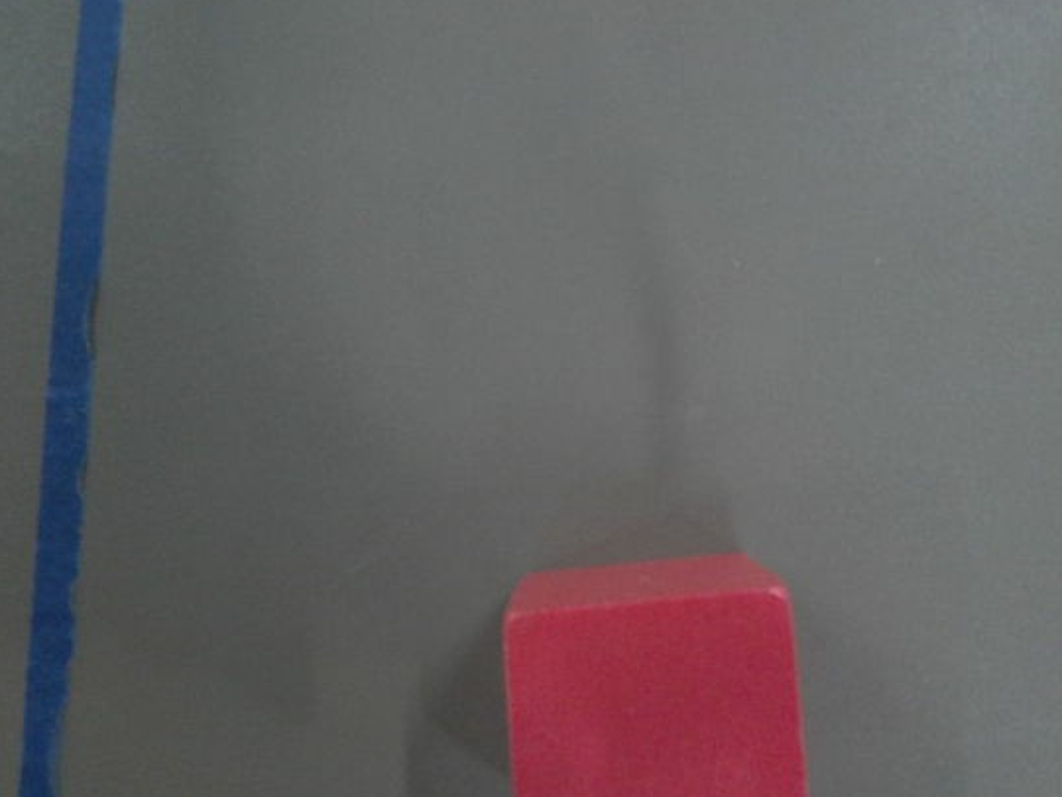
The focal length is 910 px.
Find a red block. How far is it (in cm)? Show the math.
Location: (653, 703)
Edges: (510, 724), (797, 702)
Size in pixels = √((797 - 510)² + (724 - 702)²) = 288 px
Real size ≈ 4.7 cm
Depth = focal length · real size / size in pixels = 910 · 4.7 / 288 = 14.9 cm
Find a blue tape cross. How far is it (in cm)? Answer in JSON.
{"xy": [59, 530], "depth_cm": 20.0}
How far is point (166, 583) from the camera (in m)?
0.20
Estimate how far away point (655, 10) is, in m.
0.21
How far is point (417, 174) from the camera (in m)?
0.21
